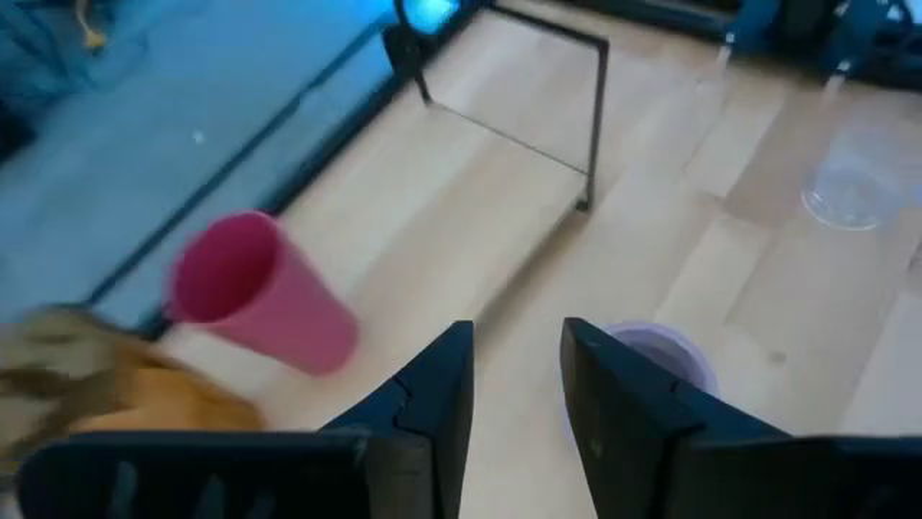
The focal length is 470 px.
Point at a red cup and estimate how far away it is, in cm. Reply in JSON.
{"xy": [241, 260], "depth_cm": 29.4}
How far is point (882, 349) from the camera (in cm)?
35.0
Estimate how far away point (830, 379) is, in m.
0.346
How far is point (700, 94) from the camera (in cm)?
50.2
